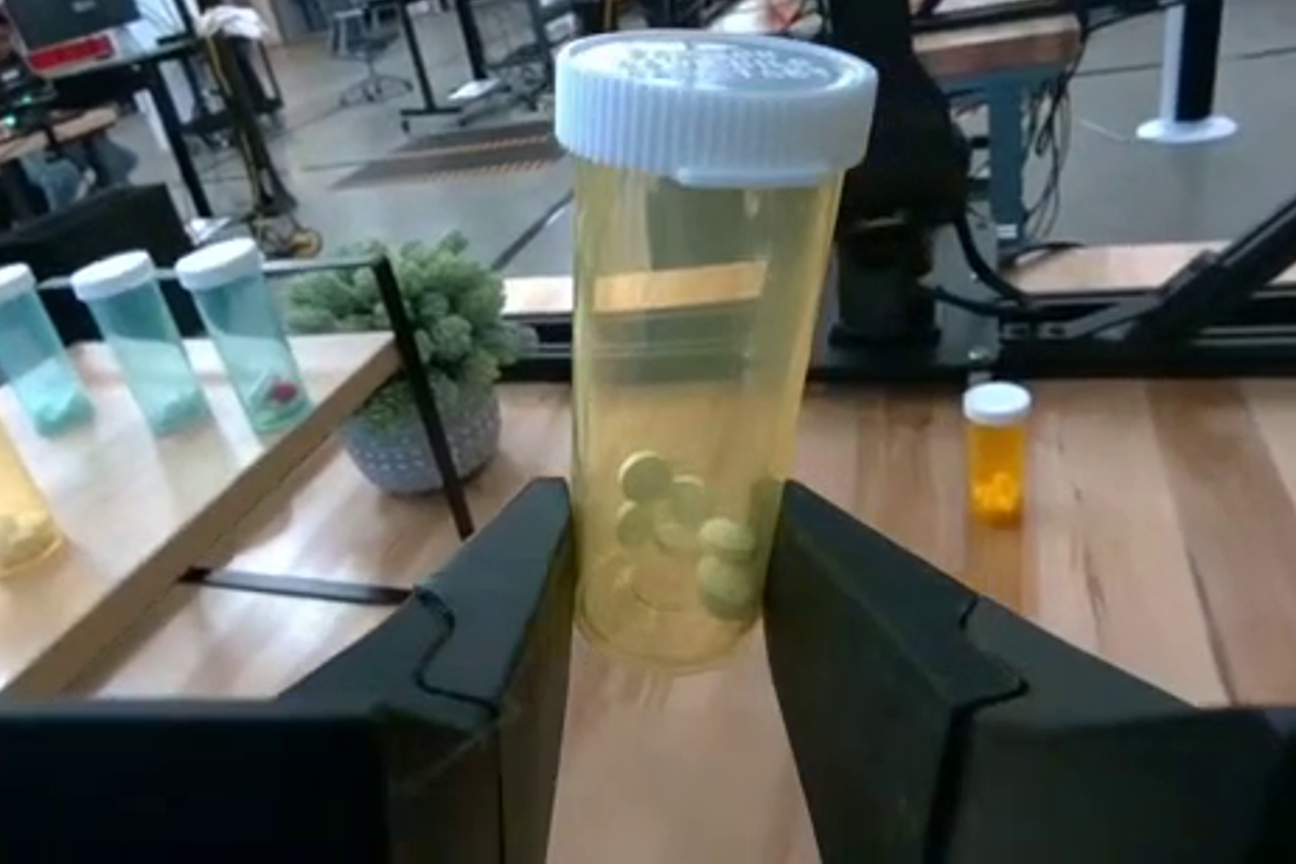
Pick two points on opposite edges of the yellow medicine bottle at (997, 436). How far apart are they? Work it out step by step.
Real size ≈ 6.5 cm
Edges: (997, 382), (997, 523)
Apparent size = 523 − 382 = 141 px
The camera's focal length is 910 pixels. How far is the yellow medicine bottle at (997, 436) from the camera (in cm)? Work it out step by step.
Distance from the camera = focal length × real size ÷ apparent size = 910 × 6.5 ÷ 141 = 42.0 cm
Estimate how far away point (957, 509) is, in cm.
42.7
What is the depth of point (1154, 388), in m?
0.478
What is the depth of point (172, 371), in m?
0.333
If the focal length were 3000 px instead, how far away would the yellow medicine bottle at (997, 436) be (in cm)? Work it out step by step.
Distance from the camera = focal length × real size ÷ apparent size = 3000 × 6.5 ÷ 141 = 138.3 cm
